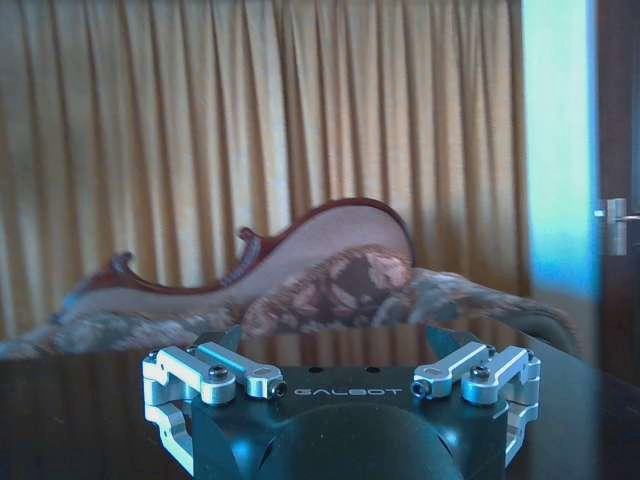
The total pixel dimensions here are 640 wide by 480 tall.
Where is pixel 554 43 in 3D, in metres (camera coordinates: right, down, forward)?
(1.139, -0.951, 1.852)

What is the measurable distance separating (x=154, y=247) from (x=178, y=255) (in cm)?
14.6

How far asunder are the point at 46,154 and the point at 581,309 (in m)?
2.923

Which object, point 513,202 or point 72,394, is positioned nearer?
point 72,394

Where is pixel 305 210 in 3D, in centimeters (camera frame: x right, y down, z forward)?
(-6.3, -19.6, 240.5)

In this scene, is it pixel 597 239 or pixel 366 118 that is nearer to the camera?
pixel 597 239

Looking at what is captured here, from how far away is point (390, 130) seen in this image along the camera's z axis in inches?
97.14

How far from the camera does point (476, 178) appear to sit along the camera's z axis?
2546 mm

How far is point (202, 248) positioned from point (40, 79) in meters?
1.310

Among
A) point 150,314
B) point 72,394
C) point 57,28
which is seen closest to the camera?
point 72,394

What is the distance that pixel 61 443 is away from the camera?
0.385 meters

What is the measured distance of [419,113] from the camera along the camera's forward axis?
2478 mm

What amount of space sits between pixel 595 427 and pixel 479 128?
2480 mm

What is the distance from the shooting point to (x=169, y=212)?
91.69 inches

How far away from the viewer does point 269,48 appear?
2.309 meters

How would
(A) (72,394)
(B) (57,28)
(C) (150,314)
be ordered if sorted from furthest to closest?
(B) (57,28)
(C) (150,314)
(A) (72,394)

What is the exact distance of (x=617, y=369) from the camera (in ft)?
5.453

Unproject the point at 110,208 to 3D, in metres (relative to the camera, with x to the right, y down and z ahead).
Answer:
(-1.208, -0.200, 2.293)

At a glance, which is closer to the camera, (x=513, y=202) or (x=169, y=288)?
(x=169, y=288)

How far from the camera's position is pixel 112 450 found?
1.209ft

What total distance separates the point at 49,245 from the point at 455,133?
2.569m

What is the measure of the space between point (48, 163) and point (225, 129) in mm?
1029

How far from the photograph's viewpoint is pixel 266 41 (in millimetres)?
2306
